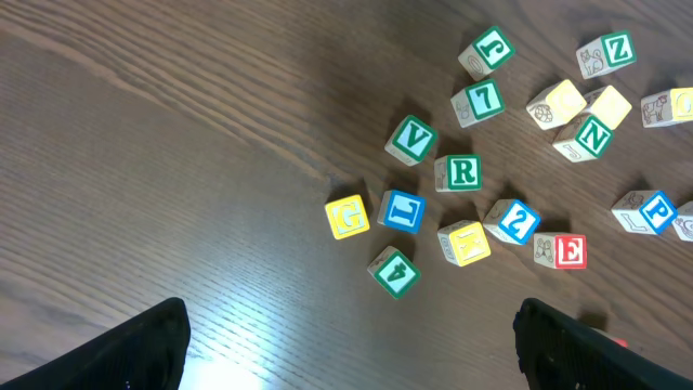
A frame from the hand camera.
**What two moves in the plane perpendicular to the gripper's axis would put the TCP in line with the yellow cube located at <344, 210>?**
left by 0.1 in, then down by 2.5 in

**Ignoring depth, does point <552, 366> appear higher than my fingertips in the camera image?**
no

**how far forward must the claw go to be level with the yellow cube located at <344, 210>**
7.1 in

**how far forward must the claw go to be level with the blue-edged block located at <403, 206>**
7.3 in

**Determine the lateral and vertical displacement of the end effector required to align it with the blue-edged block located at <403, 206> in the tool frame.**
right by 1.8 in, then down by 2.5 in

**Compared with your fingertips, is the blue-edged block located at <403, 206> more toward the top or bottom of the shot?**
top

